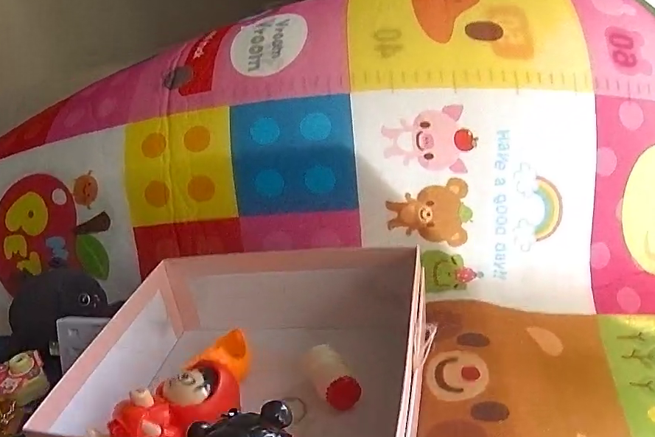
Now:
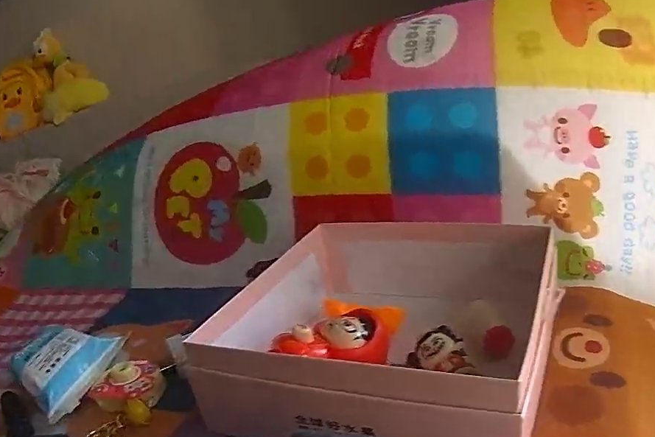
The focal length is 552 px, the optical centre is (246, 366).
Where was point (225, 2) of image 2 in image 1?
[69, 7]
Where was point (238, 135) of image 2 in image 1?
[72, 164]
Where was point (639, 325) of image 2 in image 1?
[519, 337]
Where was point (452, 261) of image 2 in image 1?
[308, 290]
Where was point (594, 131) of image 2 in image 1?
[460, 133]
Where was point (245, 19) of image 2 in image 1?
[89, 24]
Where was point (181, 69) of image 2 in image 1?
[25, 81]
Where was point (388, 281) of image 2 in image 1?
[241, 315]
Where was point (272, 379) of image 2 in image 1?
out of view
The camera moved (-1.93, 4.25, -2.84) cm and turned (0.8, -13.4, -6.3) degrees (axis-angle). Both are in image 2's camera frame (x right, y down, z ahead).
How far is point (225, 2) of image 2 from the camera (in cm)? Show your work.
Match in image 1: (69, 7)
Lens distortion: too large to triangulate
Estimated depth ≈ 119.4 cm
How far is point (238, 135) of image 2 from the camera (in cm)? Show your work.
Match in image 1: (72, 164)
Lens distortion: too large to triangulate
Estimated depth ≈ 53.2 cm
